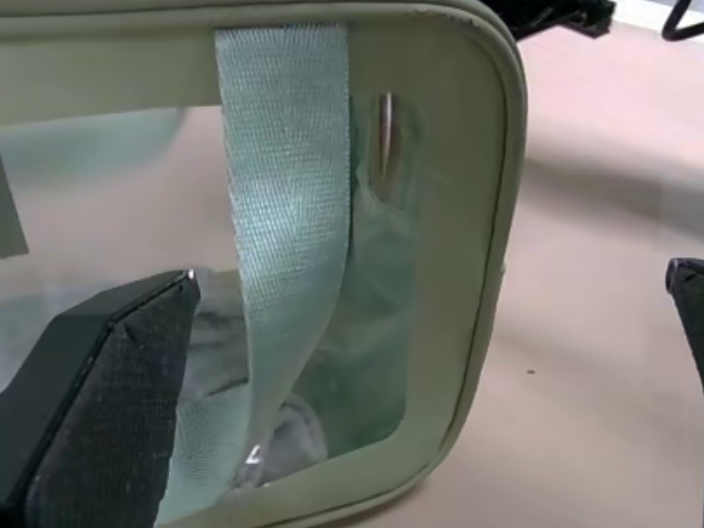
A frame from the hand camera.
Camera distance of the spot at (288, 309)? A rough figure will do. Say it as you would aloud.
Answer:
Fourteen centimetres.
Distance, the spot at (579, 490) to the spot at (110, 60)? A rough figure will do. Say it as you would aloud.
Answer:
Nineteen centimetres.
Which is nearer in depth, the spot at (264, 394) or the spot at (288, 2)?
Answer:
The spot at (288, 2).
